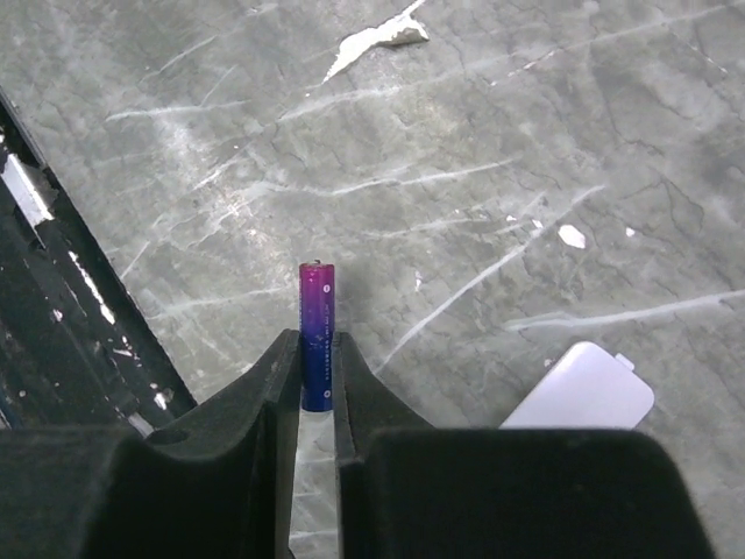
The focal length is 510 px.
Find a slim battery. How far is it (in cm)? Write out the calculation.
Position in the image: (317, 294)
Endpoints: (317, 261), (317, 411)
Size in pixels = 411 − 261 = 150 px
True size ≈ 4.3 cm
Depth = focal length × true size ÷ size in pixels = 510 × 4.3 ÷ 150 = 14.6 cm
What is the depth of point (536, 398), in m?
0.150
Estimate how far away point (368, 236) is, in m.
0.161
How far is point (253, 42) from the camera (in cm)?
16.7
